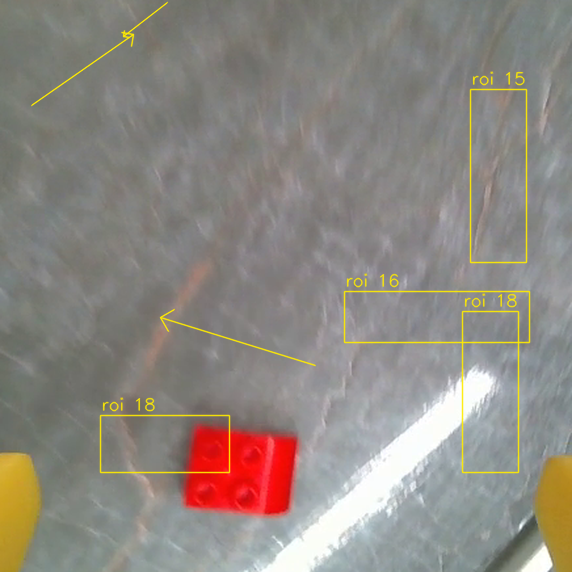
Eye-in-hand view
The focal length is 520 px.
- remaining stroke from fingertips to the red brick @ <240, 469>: 0.088 meters
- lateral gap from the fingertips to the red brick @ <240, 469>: 0.018 meters to the left
